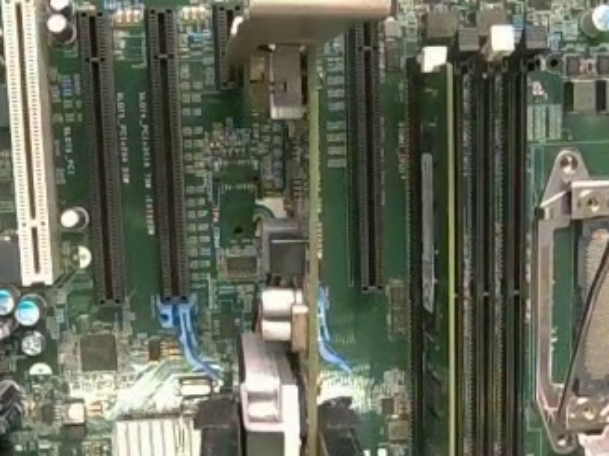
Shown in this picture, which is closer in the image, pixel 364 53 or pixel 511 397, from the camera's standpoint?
pixel 364 53

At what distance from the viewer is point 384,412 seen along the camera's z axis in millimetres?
249

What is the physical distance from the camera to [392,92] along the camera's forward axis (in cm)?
23.4

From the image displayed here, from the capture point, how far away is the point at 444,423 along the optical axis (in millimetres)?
241

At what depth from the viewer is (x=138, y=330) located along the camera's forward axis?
234mm

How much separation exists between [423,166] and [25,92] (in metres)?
0.121

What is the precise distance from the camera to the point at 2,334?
0.713 ft

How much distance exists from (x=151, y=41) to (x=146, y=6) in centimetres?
1.6

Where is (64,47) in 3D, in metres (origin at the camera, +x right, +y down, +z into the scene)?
(-0.074, -0.055, 0.217)

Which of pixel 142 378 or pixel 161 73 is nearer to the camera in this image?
pixel 161 73

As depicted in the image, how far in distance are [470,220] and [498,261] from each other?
0.016m

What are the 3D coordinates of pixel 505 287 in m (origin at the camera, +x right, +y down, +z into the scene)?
(0.065, 0.019, 0.246)

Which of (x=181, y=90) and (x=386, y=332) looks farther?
(x=386, y=332)

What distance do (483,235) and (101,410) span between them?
0.445ft

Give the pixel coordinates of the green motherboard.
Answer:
(608, 118)

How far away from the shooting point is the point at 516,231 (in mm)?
243

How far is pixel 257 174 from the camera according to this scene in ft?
0.760

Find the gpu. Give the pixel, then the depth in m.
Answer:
(269, 432), 0.133 m

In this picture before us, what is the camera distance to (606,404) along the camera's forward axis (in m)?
0.256
